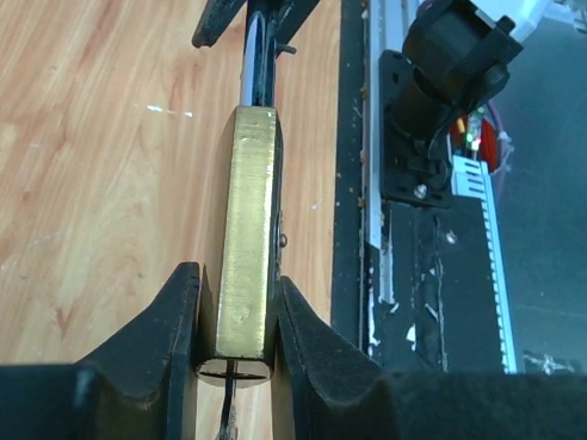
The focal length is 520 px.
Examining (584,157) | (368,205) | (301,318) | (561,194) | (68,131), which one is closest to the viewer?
(301,318)

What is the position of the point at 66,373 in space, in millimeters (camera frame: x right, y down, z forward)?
(-17, 11, 36)

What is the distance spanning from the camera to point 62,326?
36.0cm

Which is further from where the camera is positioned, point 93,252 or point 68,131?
point 68,131

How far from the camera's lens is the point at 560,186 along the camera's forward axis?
56.5 cm

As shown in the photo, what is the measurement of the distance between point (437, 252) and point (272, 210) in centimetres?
40.7

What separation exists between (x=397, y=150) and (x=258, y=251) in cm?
45.0

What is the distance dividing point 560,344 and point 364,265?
0.18 meters

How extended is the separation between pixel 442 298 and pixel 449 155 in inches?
6.27

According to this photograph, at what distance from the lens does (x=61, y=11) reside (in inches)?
19.78

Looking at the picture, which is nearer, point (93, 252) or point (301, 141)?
point (93, 252)

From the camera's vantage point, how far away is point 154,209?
1.396ft

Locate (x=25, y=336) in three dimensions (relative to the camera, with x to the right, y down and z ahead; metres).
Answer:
(-0.191, 0.083, 0.349)

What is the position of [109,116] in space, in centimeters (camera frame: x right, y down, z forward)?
(-16.9, -9.5, 45.7)

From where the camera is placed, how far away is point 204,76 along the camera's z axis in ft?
1.68

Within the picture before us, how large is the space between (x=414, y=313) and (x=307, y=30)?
336mm

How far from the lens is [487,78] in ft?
1.41

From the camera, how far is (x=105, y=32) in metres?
0.50

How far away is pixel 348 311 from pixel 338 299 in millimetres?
13

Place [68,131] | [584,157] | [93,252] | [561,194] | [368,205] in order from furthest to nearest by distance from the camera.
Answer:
1. [584,157]
2. [561,194]
3. [368,205]
4. [68,131]
5. [93,252]

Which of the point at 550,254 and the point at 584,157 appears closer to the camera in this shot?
the point at 550,254

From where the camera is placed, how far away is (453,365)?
1.409 feet

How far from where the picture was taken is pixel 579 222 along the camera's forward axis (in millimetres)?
547
